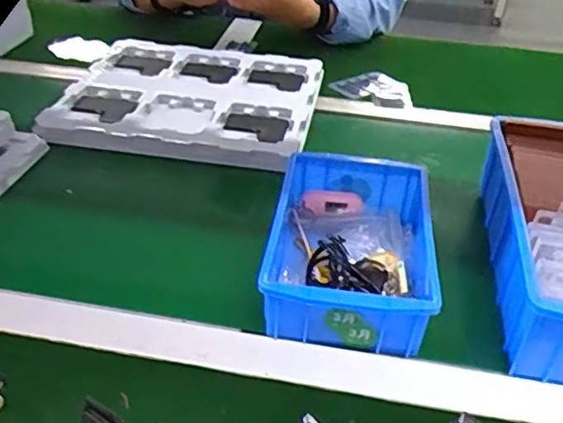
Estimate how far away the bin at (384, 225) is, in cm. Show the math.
Edge pixels: (349, 155), (349, 347)
Physical span ≈ 16.8 cm
Apparent span = 347 − 155 = 192 px
Focal length ≈ 590 px
Distance = focal length × physical span ÷ apparent span = 590 × 16.8 ÷ 192 = 51.6 cm
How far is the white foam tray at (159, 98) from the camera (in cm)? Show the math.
Edge pixels: (36, 116), (303, 149)
Physical span ≈ 36.1 cm
Apparent span = √((303 − 36)² + (149 − 116)²) = 269 px
Distance = focal length × physical span ÷ apparent span = 590 × 36.1 ÷ 269 = 79.2 cm
